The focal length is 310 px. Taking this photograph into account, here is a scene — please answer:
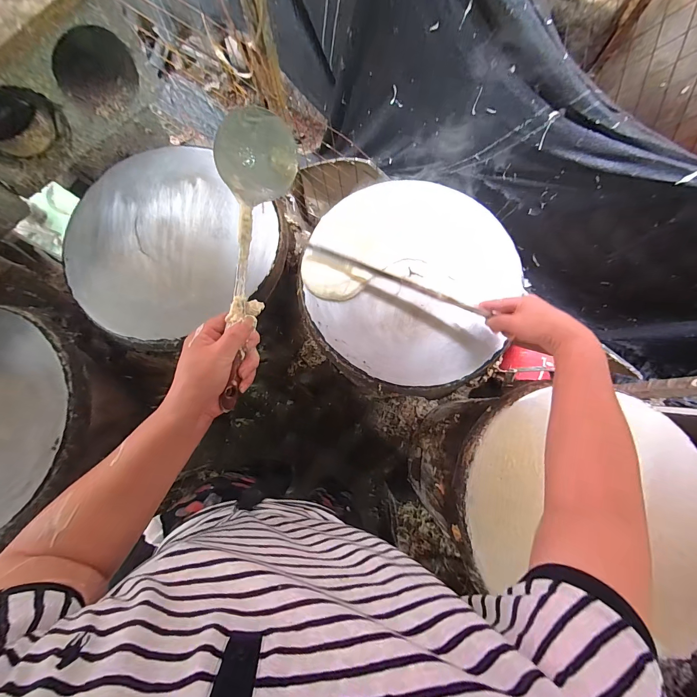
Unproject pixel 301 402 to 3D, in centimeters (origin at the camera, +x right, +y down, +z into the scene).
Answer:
(-20.7, 23.4, 136.7)

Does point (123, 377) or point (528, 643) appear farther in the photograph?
point (123, 377)

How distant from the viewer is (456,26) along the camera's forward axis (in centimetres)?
82.5

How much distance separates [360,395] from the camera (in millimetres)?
1360

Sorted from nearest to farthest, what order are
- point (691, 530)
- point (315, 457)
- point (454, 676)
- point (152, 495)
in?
point (454, 676) < point (152, 495) < point (691, 530) < point (315, 457)

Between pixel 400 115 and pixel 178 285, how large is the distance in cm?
102.6

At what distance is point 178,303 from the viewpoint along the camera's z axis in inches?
21.03

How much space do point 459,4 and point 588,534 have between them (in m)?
1.147

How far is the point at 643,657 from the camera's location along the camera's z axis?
7.57 inches

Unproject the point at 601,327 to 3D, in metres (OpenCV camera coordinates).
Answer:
(1.142, -0.094, 1.412)

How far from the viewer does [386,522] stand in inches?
47.68

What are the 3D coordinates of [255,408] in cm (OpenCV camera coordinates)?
(-39.4, 25.5, 133.6)

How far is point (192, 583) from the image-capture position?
245 mm

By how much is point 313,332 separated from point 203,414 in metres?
0.243

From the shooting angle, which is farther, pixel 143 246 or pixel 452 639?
pixel 143 246

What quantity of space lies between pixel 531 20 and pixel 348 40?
21.49 inches

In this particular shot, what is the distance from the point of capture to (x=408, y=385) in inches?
19.98

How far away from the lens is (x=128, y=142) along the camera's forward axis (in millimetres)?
703

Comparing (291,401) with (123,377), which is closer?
(123,377)

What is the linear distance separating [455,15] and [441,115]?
24.2cm

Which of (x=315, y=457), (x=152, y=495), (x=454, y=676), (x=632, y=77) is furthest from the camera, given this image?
(x=315, y=457)

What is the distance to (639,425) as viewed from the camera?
1.592 feet

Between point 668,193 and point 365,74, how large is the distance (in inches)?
37.96
